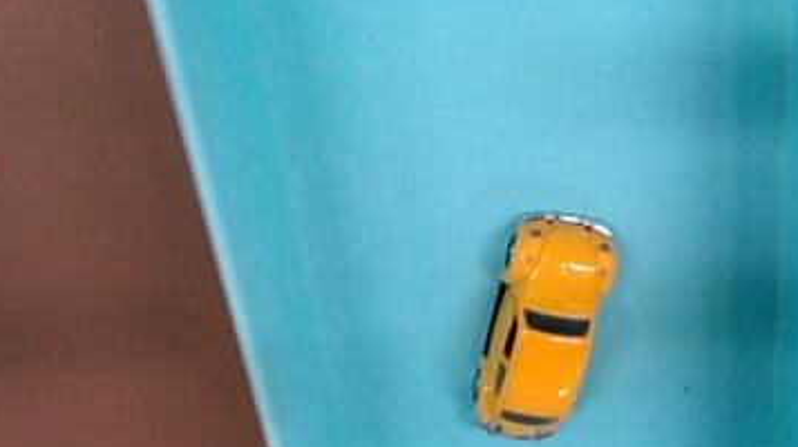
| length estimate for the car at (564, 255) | 10.5cm |
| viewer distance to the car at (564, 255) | 37.6cm |
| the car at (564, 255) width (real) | 4.8cm |
